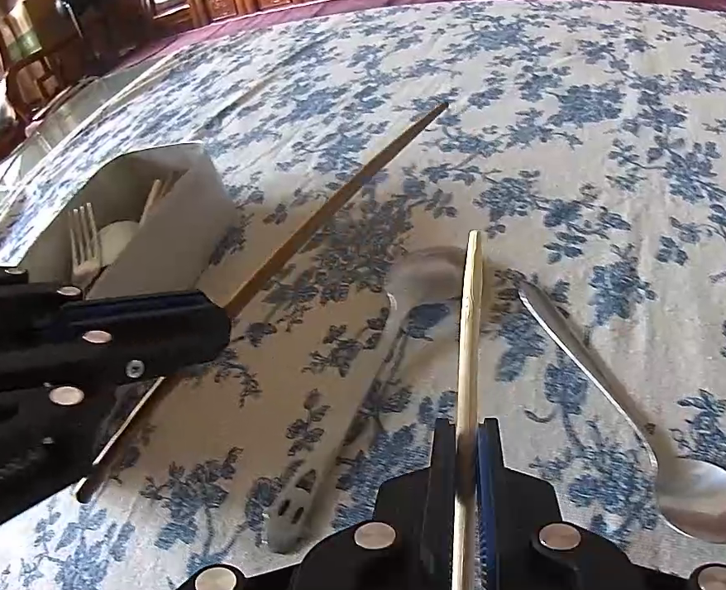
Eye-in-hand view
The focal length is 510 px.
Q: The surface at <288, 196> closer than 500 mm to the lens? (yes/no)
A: yes
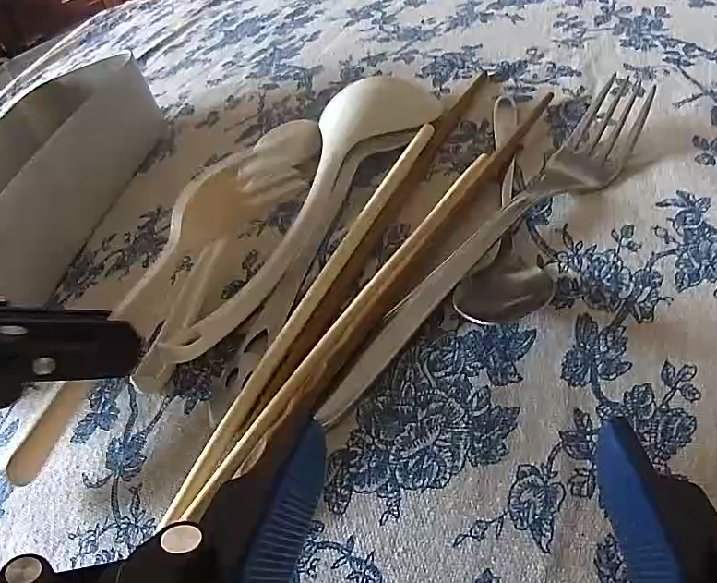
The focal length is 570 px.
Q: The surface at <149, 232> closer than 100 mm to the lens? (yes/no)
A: no
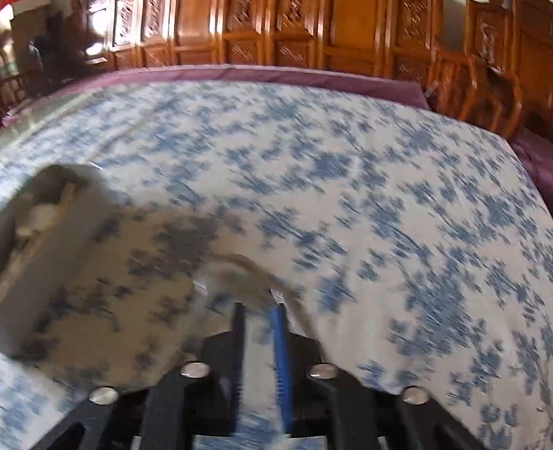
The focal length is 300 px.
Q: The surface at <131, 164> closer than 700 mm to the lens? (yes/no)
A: yes
